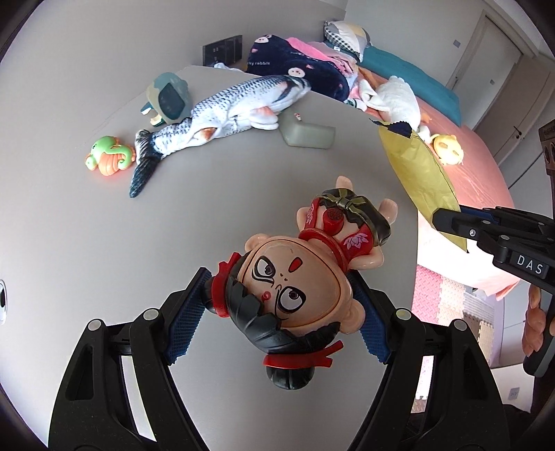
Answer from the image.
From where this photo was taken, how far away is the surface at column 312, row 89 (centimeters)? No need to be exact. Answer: ~47 cm
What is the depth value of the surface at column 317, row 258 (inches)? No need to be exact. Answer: ~3 in
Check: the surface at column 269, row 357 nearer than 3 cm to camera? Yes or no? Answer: no
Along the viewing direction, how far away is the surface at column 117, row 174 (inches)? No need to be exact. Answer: ~8 in
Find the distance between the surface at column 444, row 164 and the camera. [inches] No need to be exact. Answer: ~33 in
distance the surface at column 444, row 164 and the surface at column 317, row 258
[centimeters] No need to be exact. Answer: ~118 cm
